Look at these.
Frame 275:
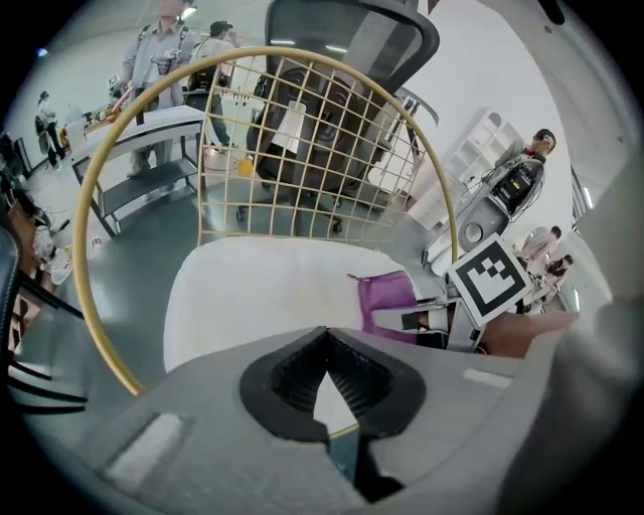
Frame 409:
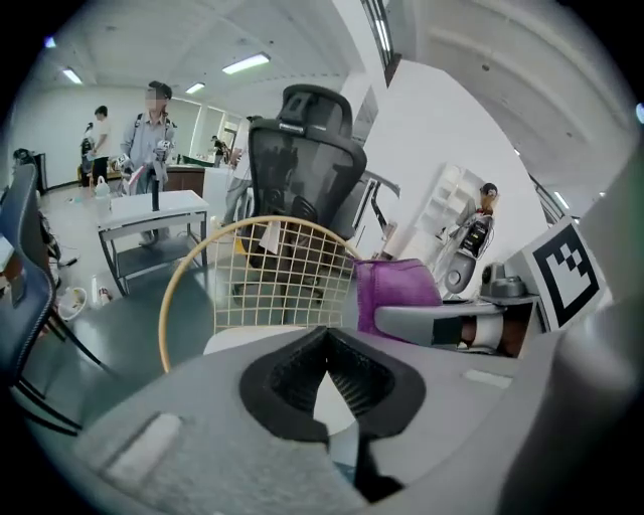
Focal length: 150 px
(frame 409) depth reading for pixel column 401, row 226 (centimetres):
231.8
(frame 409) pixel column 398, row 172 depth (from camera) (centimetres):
213.1
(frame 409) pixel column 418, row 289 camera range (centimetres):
13.0
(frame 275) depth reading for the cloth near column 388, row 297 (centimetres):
21.2
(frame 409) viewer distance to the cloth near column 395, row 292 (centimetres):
13.5
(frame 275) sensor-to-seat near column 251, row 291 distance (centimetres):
17.8
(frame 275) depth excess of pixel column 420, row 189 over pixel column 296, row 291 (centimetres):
179.7
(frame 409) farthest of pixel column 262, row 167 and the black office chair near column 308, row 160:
pixel column 262, row 167
